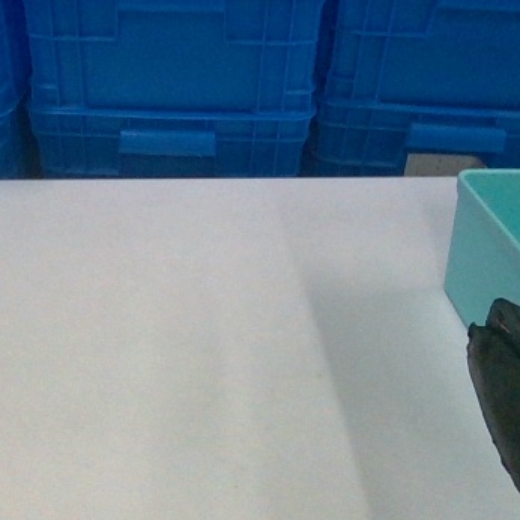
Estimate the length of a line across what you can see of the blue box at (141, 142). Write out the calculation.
Actual span ≈ 28.8 cm
Endpoints: (37, 141), (302, 146)
Span in pixels = sqrt((302 - 37)^2 + (146 - 141)^2) = 265 px
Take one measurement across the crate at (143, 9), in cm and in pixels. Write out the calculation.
Actual span ≈ 28.5 cm
Endpoints: (26, 9), (320, 9)
Span in pixels = 320 - 26 = 294 px
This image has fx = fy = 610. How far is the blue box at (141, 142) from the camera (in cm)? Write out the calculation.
Distance from the camera = focal length * actual span / span in pixels = 610 * 28.8 / 265 = 66.3 cm
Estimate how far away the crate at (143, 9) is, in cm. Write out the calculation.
Distance from the camera = focal length * actual span / span in pixels = 610 * 28.5 / 294 = 59.1 cm
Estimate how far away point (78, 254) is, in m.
0.516
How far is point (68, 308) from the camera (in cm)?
46.0
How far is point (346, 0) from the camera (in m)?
0.619
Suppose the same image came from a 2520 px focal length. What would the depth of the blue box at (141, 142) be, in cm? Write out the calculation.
Distance from the camera = focal length * actual span / span in pixels = 2520 * 28.8 / 265 = 273.9 cm
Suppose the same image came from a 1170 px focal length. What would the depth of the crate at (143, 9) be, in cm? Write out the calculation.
Distance from the camera = focal length * actual span / span in pixels = 1170 * 28.5 / 294 = 113.4 cm
